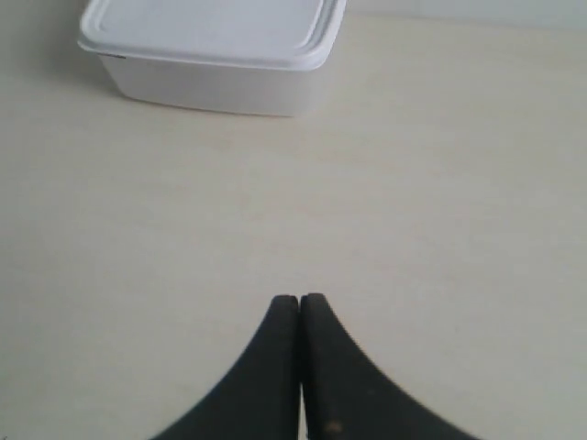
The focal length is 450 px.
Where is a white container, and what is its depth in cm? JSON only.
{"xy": [221, 55], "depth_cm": 30.8}
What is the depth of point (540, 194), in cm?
30.4
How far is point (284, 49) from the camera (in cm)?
30.5
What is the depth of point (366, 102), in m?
0.356
